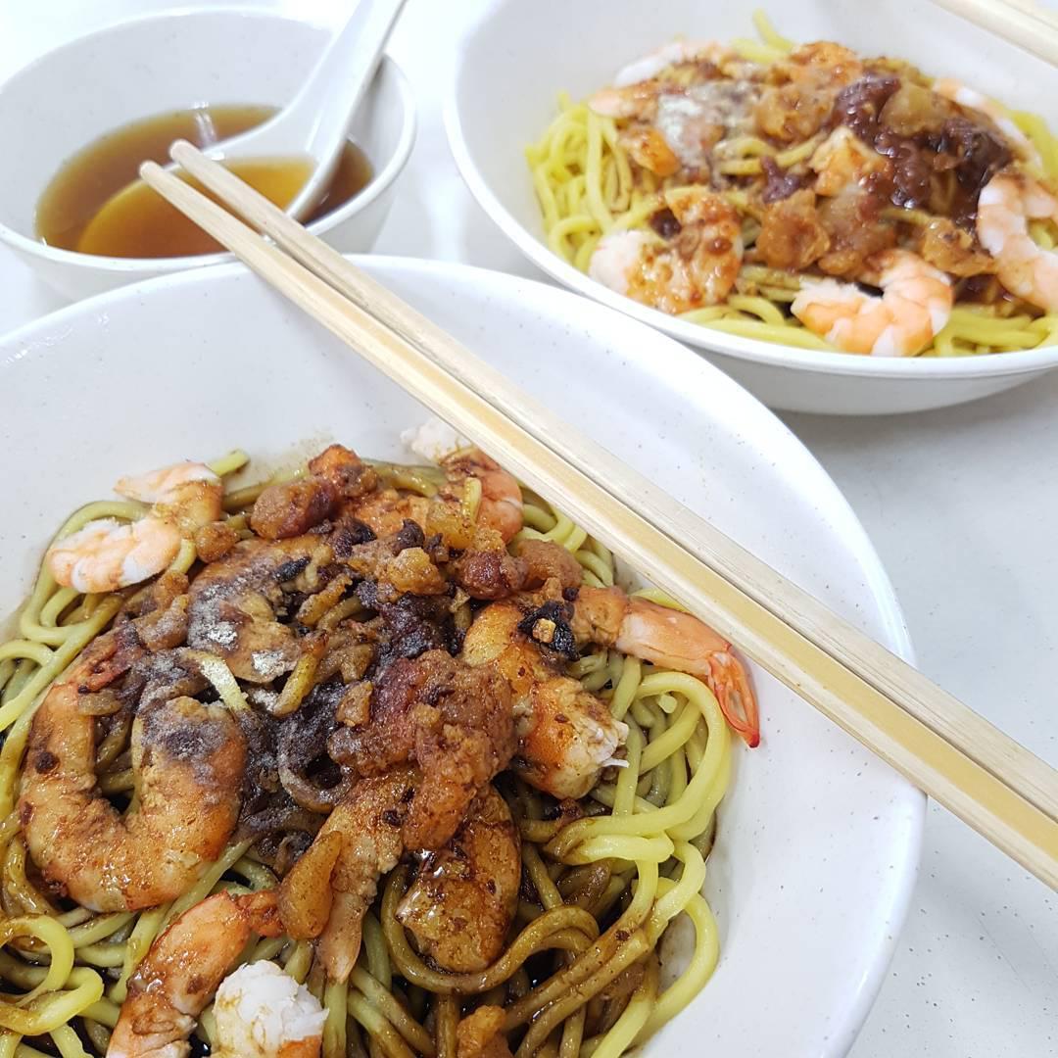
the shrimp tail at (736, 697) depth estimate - 26 cm.
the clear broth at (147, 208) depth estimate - 37 cm.
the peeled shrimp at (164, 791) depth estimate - 25 cm.
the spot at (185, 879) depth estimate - 25 cm.
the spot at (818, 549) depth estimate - 25 cm.
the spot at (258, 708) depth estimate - 26 cm.
